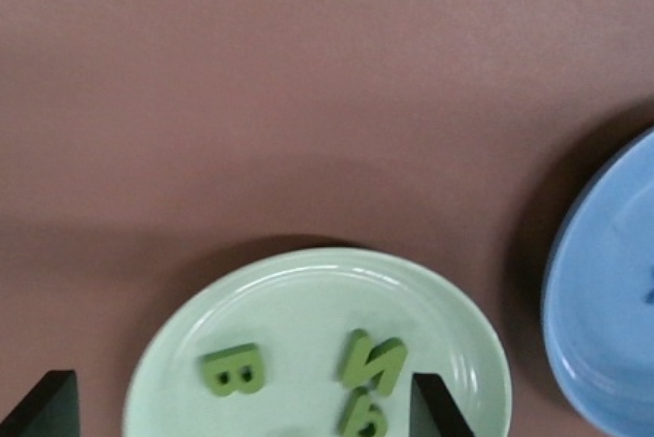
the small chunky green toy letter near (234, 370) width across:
1.2 in.
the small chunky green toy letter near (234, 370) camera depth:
11.5 in.
